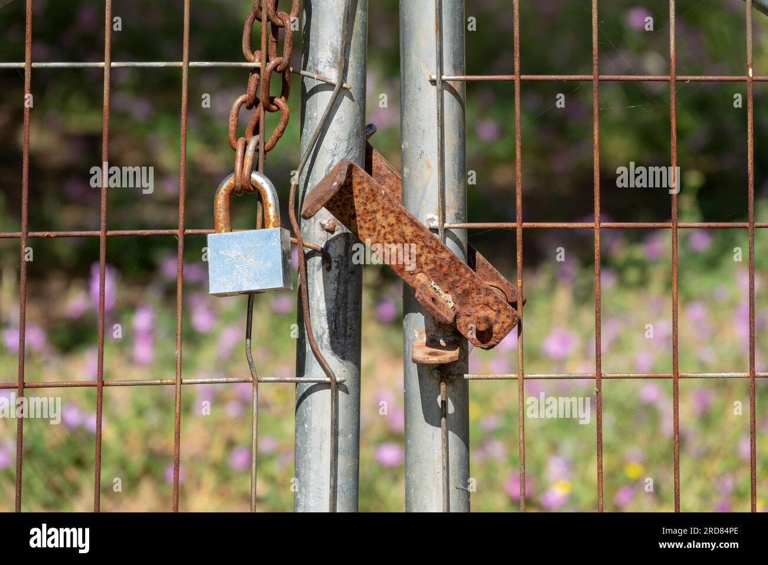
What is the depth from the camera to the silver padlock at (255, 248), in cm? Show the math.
Edges: (253, 171), (253, 293)
Real span across the view ≈ 15.1 cm
Span in the image = 293 - 171 = 122 px
Focal length ≈ 780 px
Depth = focal length × real span / span in the image = 780 × 15.1 / 122 = 96.5 cm
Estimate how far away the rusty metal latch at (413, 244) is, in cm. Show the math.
Edges: (328, 173), (508, 333)
Real span across the view ≈ 30.7 cm
Span in the image = √((508 - 328)² + (333 - 173)²) = 241 px
Depth = focal length × real span / span in the image = 780 × 30.7 / 241 = 99.4 cm
